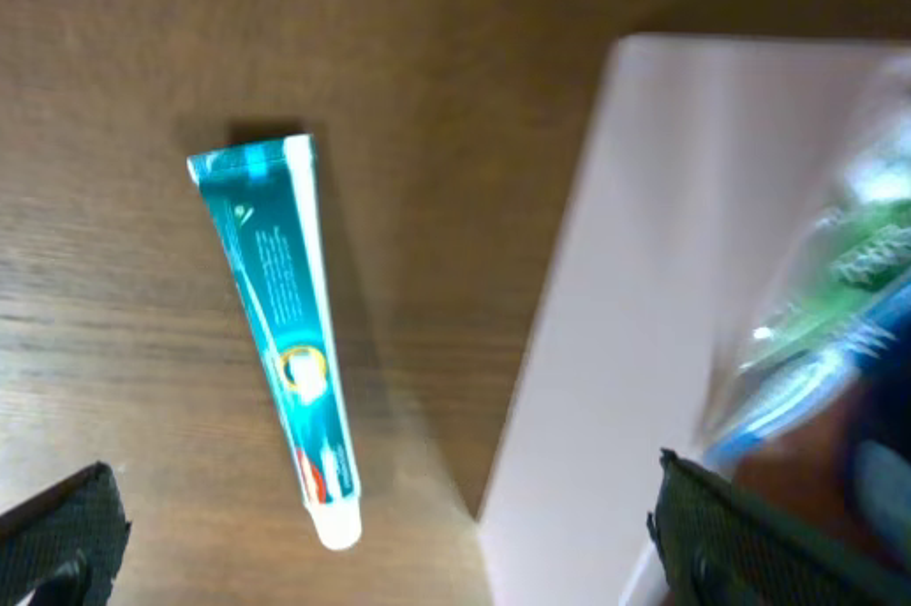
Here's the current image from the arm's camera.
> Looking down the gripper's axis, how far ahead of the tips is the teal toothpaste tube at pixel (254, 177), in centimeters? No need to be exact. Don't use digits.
nine centimetres
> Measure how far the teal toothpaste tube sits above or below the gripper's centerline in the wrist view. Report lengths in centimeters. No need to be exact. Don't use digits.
three centimetres up
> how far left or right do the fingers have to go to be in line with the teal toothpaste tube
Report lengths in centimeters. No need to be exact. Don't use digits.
four centimetres to the left
